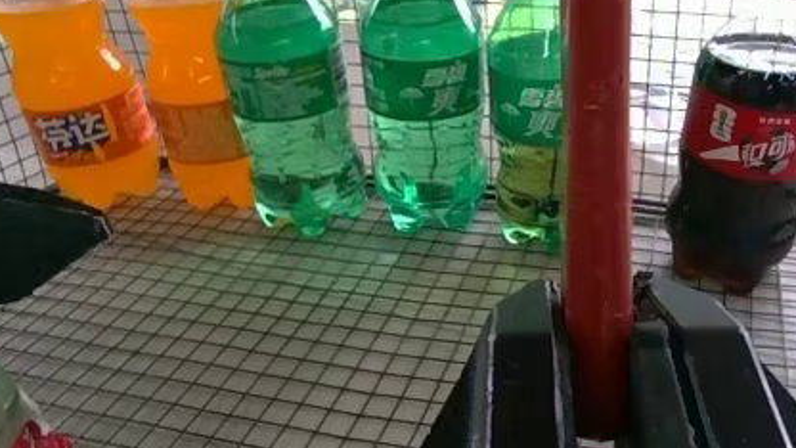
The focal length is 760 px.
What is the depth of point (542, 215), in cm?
37.3
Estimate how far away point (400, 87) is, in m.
0.36
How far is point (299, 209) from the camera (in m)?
0.40
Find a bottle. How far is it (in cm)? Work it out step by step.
Position in the image: (421, 27)
Edges: (364, 70), (478, 64)
Apparent size = sqrt((478 - 364)**2 + (70 - 64)**2) = 114 px
Actual size ~ 5.5 cm
Depth = focal length * actual size / apparent size = 760 * 5.5 / 114 = 36.7 cm
